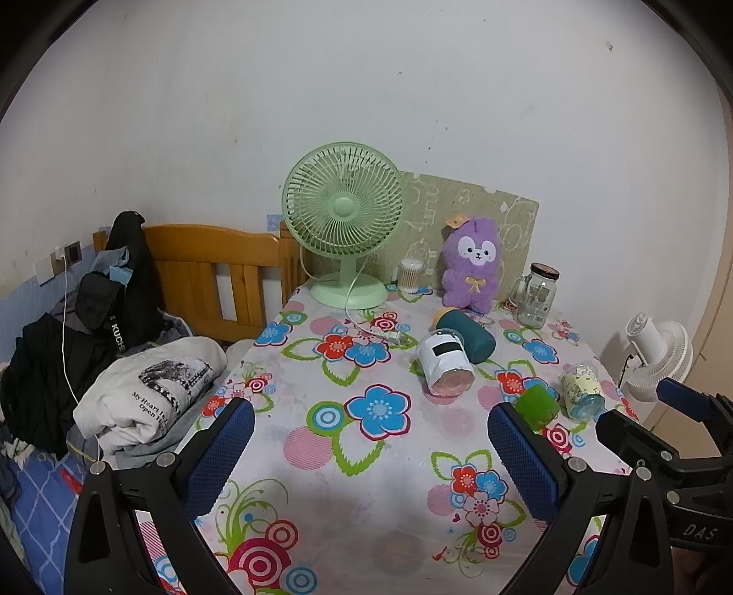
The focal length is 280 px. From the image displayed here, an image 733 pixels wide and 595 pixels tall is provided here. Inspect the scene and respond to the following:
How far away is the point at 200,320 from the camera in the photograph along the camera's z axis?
0.818m

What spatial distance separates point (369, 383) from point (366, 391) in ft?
0.050

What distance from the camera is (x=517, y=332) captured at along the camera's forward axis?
1.813ft

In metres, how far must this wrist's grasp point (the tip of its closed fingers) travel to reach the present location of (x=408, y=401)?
0.252

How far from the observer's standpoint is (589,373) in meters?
0.328

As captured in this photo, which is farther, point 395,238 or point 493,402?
point 395,238

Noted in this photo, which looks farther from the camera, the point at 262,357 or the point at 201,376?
the point at 201,376

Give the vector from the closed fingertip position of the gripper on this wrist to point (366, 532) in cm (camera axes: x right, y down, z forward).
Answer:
(-0.2, 16.2, 7.3)

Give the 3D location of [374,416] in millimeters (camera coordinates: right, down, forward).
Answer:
(8, 122, 336)

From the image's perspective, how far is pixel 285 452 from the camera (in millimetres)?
275

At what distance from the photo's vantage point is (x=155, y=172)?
61.6 centimetres

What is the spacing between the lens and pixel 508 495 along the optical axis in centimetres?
23.5

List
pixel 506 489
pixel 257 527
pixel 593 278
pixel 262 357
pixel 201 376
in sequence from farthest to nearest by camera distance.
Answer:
pixel 593 278
pixel 201 376
pixel 262 357
pixel 506 489
pixel 257 527

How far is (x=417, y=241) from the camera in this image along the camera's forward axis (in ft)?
2.200

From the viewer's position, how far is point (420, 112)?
51.5 centimetres

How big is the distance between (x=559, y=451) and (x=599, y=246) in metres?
0.643

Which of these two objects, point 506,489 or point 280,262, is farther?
point 280,262

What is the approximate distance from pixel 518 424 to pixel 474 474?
230mm

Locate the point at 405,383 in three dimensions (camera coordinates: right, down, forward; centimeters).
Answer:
(5.2, 9.3, 39.5)

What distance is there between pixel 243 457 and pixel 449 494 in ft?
0.730

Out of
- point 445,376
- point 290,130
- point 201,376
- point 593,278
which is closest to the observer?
point 445,376

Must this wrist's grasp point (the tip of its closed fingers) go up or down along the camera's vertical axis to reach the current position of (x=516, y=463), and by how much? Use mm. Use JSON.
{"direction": "down", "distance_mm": 17}

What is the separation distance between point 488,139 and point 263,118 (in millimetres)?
557

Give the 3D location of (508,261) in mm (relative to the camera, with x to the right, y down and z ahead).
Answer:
(364, -149, 660)

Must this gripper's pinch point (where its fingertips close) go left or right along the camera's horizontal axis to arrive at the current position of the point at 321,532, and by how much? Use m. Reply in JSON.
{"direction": "left", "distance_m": 0.043}

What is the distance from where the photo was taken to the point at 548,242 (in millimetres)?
619

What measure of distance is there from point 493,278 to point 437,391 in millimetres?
355
